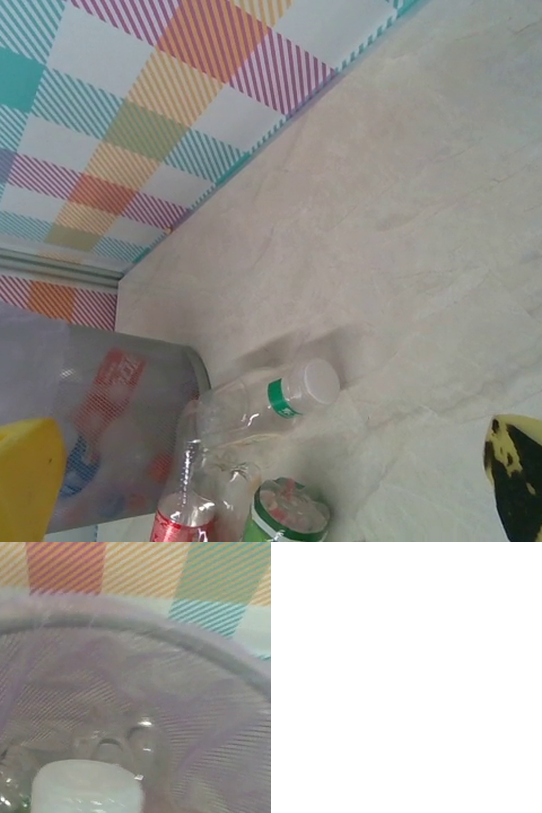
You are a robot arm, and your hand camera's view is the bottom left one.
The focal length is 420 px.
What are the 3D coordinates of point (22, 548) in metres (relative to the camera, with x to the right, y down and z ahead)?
(-0.124, -0.143, 0.457)

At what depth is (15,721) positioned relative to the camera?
25.7 cm

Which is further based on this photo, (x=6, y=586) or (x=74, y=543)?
(x=6, y=586)

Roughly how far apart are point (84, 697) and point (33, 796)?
0.072 m

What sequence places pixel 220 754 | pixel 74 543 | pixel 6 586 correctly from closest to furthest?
1. pixel 220 754
2. pixel 74 543
3. pixel 6 586

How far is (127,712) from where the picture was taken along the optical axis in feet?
0.833

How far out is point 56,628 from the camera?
223 millimetres

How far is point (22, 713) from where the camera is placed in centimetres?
25.5

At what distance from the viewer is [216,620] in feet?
1.816

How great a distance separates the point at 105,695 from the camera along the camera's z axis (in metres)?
0.250

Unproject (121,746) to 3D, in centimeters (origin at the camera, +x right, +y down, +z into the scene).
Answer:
(-0.9, 4.3, 25.9)

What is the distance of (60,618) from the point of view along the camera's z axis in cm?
22.1

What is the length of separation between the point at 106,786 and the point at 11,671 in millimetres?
86

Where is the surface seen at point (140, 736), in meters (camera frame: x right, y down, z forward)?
(0.003, 0.036, 0.258)

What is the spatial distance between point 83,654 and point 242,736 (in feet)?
0.311

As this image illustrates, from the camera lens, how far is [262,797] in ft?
0.751

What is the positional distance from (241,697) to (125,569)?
29.9 centimetres

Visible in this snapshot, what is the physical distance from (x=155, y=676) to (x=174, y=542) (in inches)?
10.37

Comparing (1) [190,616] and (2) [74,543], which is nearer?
(2) [74,543]

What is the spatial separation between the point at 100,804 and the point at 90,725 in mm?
73

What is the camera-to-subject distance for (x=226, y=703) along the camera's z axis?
22.9cm

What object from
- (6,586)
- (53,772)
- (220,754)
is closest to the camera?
(53,772)

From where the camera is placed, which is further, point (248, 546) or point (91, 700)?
point (248, 546)
